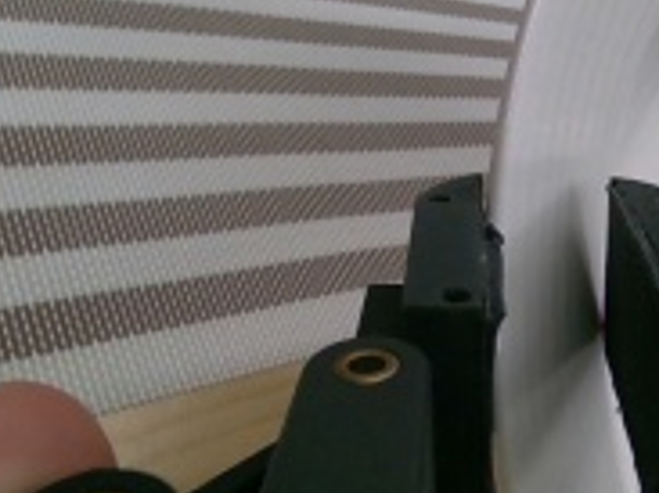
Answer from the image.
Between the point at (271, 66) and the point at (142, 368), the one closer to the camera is the point at (142, 368).
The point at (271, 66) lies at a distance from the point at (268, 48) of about 0.8 cm.
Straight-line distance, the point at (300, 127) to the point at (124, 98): 5.1 cm.
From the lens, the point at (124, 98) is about 21.2 cm away.
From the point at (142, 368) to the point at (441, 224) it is 10.1 cm.
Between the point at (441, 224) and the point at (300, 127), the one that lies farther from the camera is the point at (300, 127).
